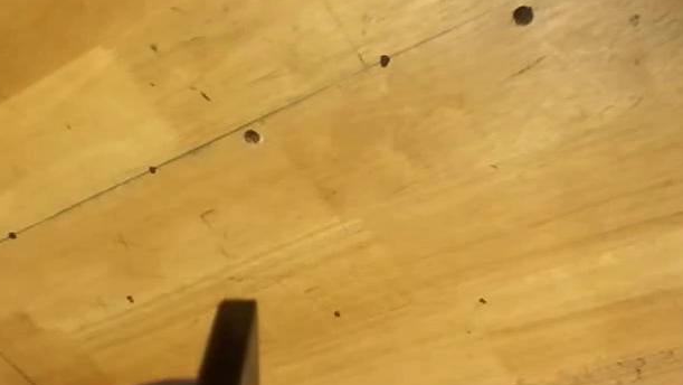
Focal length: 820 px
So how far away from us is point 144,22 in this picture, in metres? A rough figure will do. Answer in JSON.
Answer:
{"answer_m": 0.43}
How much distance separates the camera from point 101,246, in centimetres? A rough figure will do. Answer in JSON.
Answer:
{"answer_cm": 54}
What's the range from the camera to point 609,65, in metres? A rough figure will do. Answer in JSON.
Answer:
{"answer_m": 0.39}
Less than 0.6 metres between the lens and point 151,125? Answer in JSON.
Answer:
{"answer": true}
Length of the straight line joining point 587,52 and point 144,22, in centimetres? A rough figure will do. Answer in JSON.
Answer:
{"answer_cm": 22}
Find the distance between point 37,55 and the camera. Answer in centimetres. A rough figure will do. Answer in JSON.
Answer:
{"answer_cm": 46}
